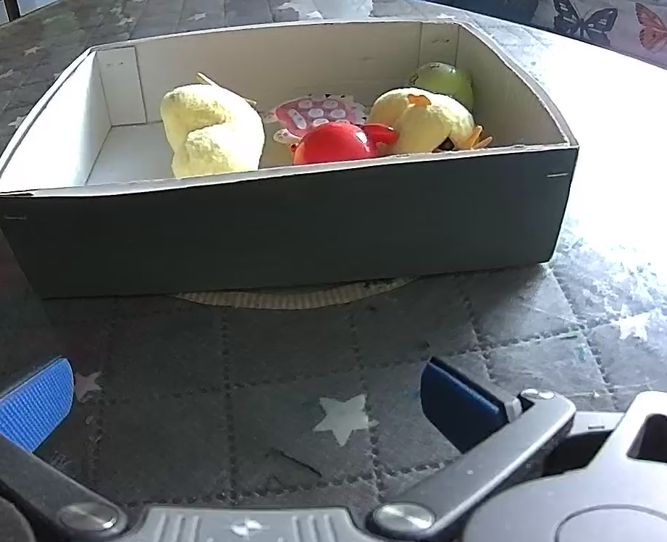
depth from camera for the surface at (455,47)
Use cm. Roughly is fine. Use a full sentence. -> The range from the camera to the surface at (455,47) is 37cm.
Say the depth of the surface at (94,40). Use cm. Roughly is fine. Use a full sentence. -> The camera is separated from the surface at (94,40) by 54cm.
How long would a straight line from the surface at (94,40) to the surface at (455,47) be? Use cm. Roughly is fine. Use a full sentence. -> The distance of the surface at (94,40) from the surface at (455,47) is about 42cm.
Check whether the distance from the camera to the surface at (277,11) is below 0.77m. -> yes
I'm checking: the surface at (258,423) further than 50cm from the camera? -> no
